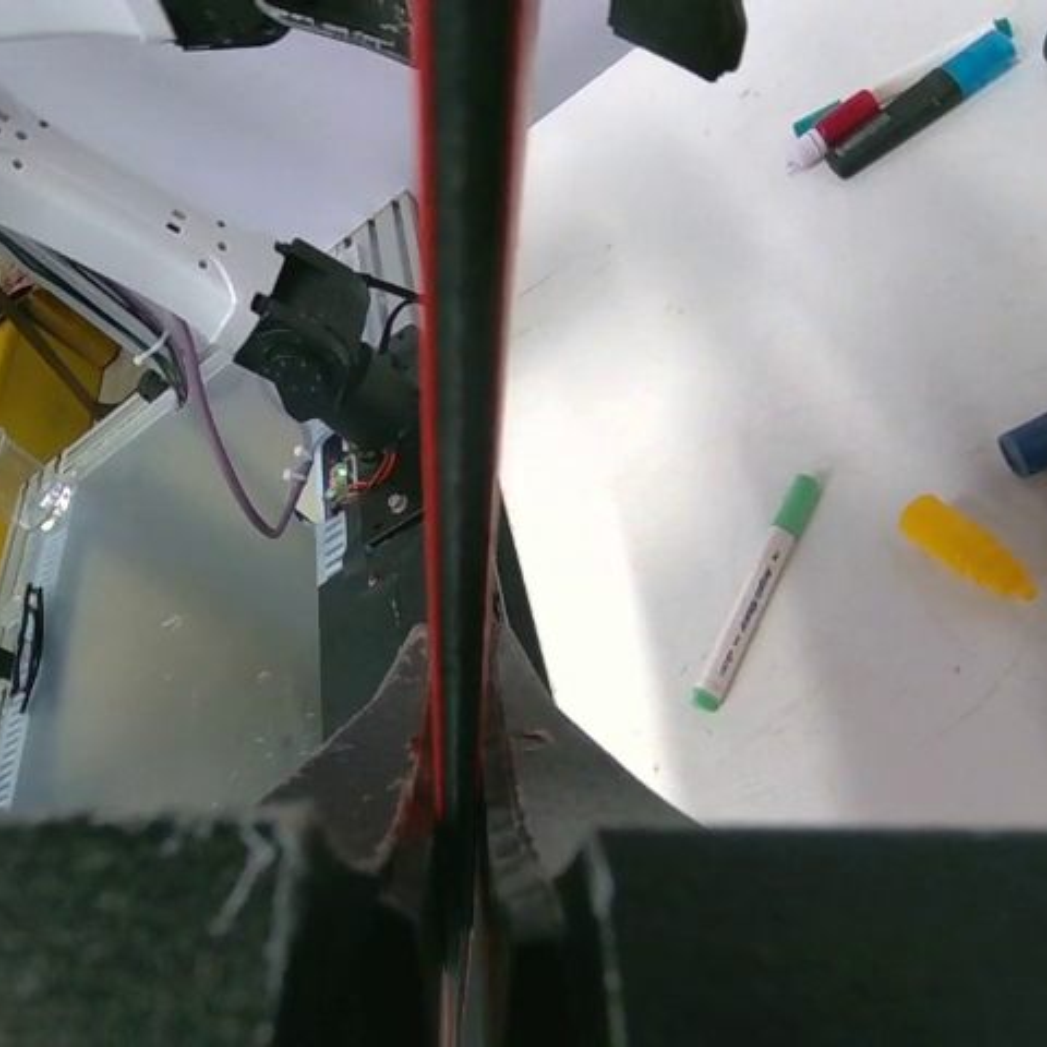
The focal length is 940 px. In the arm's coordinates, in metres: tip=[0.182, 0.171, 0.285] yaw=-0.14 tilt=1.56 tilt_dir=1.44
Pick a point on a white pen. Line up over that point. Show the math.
White pen: at (801, 496)
Spot straight below the gripper: (923, 982)
Error right in the image ≈ 0.007 m (measured in the arm's xy plane; from this camera angle, the point appears left of the landing spot)
Error up in the image ≈ 0.210 m
Image right, in the arm's axes = (cos(yaw), sin(yaw)) = (cos(-0.14), sin(-0.14)) = (0.990, -0.140)
Image up, in the arm's axes = (-sin(yaw), cos(yaw)) = (0.140, 0.990)
Move = error right * image right + error up * image up = 0.007 * (0.990, -0.140) + 0.210 * (0.140, 0.990) = (0.036, 0.207) m
Goal = tip + move = (0.182, 0.171) + (0.036, 0.207) = (0.218, 0.378) m
Distance to move = sqrt(0.036^2 + 0.207^2) = 0.210 m
Already lined up (within 0.02 m)? 0.210 >= 0.02, so no
